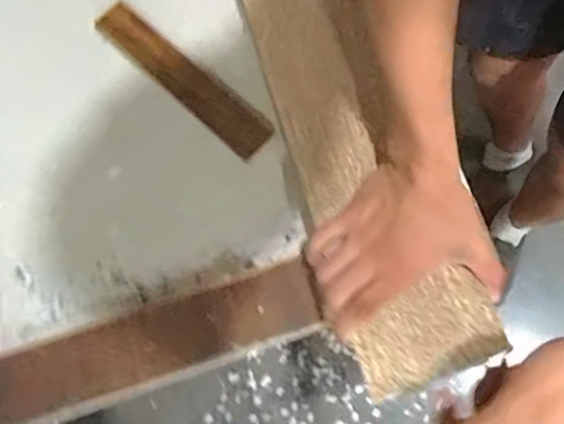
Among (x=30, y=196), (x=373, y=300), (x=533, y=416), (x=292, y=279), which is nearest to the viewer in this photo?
(x=533, y=416)

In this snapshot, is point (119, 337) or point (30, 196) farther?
point (30, 196)

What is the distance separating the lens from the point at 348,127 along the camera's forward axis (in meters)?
0.537

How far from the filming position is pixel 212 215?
24.00 inches

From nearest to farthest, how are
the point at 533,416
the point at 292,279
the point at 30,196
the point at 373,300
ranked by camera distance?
1. the point at 533,416
2. the point at 373,300
3. the point at 292,279
4. the point at 30,196

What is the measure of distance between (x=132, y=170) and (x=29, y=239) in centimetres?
11.8

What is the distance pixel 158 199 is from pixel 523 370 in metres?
0.418

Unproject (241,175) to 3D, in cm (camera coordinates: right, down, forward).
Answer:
(-3.9, -4.2, 61.7)

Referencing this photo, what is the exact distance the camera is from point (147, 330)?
57.5cm

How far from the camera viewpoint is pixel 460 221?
1.484 feet

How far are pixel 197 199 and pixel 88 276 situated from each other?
0.127 meters

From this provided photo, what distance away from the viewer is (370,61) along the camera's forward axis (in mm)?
542

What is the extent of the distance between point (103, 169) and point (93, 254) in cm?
9.1

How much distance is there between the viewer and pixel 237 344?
54.7cm

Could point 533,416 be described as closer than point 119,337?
Yes

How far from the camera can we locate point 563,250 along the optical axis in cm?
124.8

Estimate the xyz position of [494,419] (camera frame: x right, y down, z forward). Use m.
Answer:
(0.122, 0.116, 0.318)

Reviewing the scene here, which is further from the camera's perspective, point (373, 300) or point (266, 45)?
point (266, 45)

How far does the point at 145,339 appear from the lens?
1.873 ft

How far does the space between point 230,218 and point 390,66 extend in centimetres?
26.9

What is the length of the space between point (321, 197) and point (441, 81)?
16.6 centimetres

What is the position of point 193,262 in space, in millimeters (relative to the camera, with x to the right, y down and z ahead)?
(-84, 47, 596)

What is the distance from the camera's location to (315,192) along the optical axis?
1.734ft
